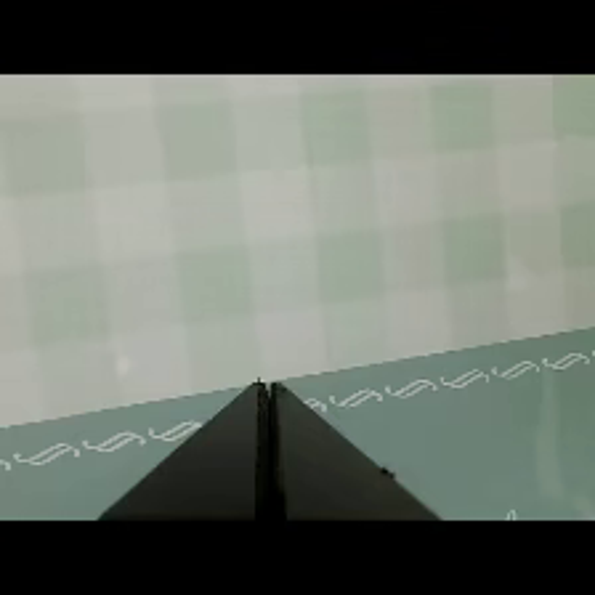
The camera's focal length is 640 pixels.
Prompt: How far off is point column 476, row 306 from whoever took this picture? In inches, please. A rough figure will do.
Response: The camera is 15 inches from point column 476, row 306.

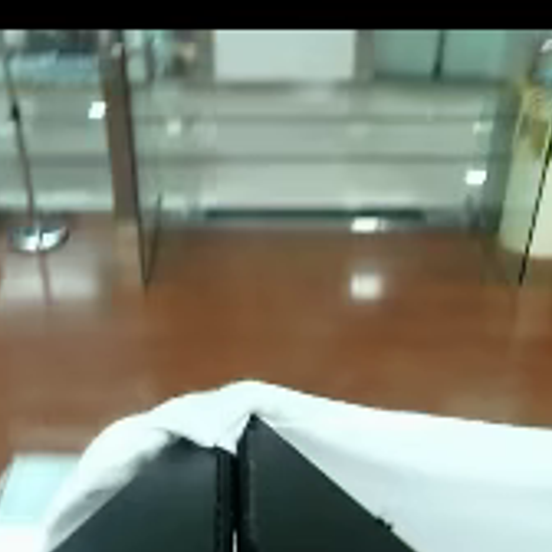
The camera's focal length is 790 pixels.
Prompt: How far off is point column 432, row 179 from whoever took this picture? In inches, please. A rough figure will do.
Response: The camera is 48 inches from point column 432, row 179.

